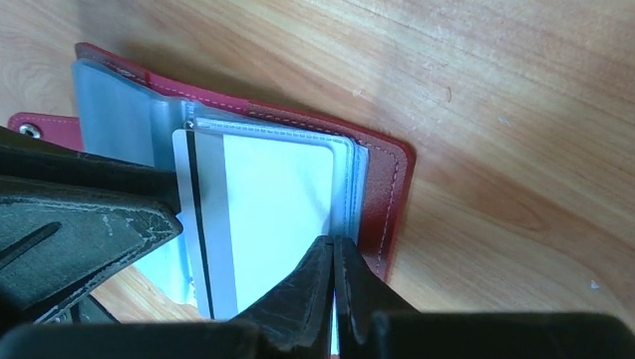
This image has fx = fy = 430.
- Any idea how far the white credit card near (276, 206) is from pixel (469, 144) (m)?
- approx 0.067 m
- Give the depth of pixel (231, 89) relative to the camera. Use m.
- It's roughly 0.161 m from the lens.
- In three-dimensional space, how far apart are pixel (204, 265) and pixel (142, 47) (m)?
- Estimated: 0.095 m.
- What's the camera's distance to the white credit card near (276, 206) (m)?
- Its depth is about 0.147 m.
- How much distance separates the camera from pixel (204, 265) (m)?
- 0.169 m from the camera.
